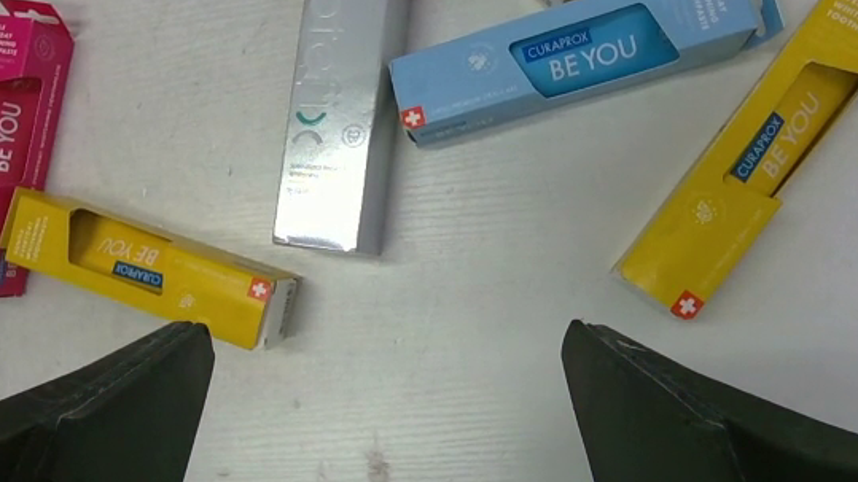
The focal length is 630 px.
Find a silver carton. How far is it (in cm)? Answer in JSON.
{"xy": [339, 139], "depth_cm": 29.4}
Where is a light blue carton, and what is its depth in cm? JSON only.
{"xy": [690, 16], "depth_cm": 26.6}
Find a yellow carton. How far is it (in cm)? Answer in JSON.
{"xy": [721, 206], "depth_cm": 25.6}
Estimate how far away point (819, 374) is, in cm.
27.6
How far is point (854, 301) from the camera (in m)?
0.27
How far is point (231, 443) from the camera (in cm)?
33.7
